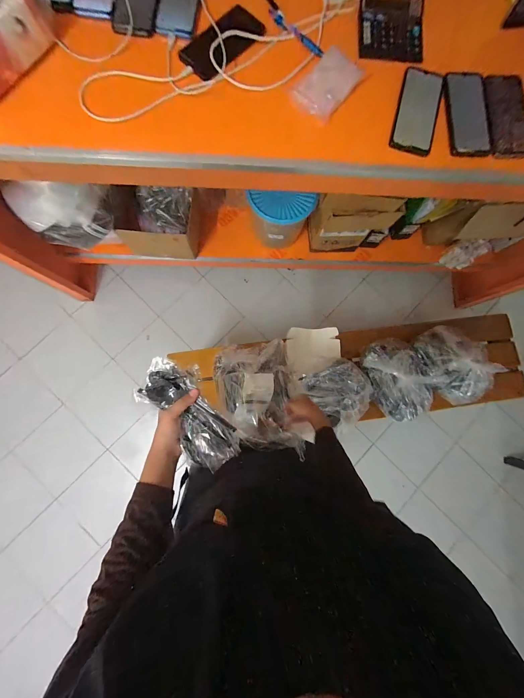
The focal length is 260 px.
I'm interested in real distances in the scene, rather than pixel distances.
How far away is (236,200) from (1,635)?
2.231m

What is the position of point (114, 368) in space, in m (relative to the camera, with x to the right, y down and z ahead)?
(-0.750, 0.101, 1.329)

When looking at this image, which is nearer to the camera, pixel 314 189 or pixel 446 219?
pixel 314 189

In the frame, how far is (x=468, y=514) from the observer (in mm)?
1454

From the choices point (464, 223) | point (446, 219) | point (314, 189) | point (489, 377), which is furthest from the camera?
point (446, 219)

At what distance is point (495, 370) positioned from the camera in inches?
29.25

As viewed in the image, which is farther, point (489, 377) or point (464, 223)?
point (464, 223)

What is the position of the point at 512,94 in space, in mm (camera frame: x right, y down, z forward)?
(492, -501, 514)

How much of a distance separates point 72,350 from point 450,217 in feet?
6.273

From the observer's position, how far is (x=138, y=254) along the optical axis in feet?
4.155

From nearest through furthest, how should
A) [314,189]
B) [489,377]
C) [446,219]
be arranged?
[489,377] < [314,189] < [446,219]

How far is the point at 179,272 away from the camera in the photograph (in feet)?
4.401

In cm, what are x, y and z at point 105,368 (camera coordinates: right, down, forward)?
(-79.1, 9.7, 132.3)

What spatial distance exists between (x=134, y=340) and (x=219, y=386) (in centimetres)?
82.0

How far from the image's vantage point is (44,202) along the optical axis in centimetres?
76.8

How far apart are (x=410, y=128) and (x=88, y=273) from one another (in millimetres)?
1362

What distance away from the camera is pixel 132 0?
1.651ft

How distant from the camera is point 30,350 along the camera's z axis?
4.291 ft

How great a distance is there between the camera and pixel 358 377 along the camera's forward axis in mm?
778

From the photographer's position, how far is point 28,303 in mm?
1261

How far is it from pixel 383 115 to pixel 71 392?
156.7 cm

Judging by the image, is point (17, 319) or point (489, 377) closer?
point (489, 377)

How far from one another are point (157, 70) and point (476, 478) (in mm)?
2044
